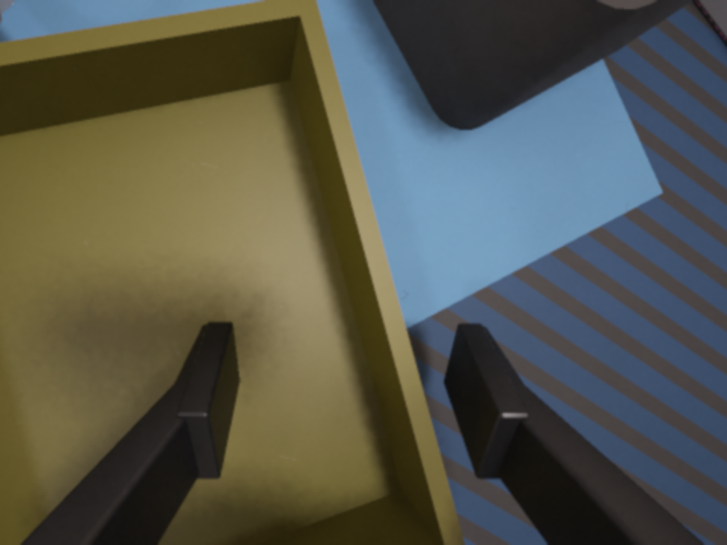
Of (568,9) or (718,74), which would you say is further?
(718,74)

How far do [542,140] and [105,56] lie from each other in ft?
0.534

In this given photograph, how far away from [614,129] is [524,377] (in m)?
0.114

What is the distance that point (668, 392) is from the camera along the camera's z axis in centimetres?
19.3

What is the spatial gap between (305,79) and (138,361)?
4.29 inches

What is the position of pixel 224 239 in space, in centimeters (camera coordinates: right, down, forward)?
(-5.0, -1.2, 14.4)

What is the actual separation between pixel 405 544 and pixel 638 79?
0.210 meters

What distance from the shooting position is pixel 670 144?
0.650 ft

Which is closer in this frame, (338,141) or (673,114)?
(338,141)

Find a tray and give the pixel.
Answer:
[100, 274]

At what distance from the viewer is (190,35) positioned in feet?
0.358

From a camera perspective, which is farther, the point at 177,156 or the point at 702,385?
the point at 702,385

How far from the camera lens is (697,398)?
0.196m

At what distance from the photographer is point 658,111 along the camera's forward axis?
7.77 inches

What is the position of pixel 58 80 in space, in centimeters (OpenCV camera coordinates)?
(-8.7, -5.4, 10.9)

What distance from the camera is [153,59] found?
0.114 metres

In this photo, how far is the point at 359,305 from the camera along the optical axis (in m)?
0.142

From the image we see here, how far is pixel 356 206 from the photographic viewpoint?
4.66 inches
